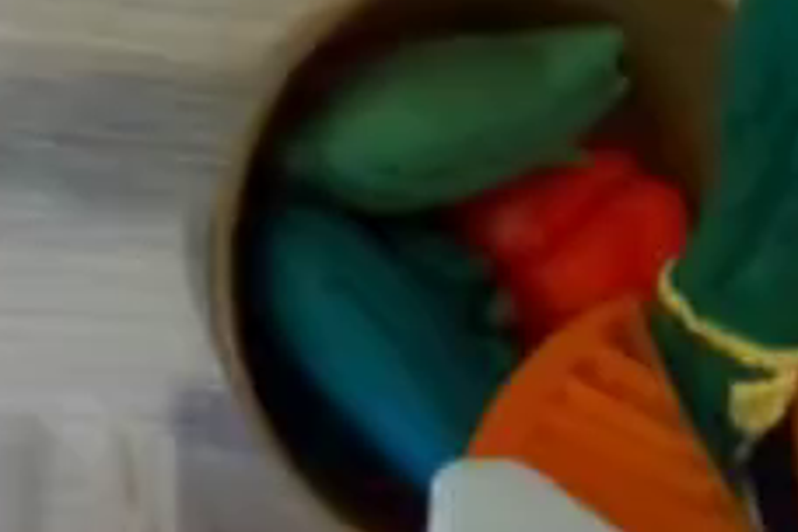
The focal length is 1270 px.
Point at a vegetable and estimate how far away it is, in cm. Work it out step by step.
Pixel: (474, 106)
Edge pixels: (439, 38), (470, 193)
Span in the image = √((470 - 439)² + (193 - 38)²) = 158 px
True span ≈ 3.4 cm
Distance from the camera = focal length × true span / span in the image = 1270 × 3.4 / 158 = 27.3 cm
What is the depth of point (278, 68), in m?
0.24
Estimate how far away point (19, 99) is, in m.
0.33
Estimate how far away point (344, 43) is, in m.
0.27
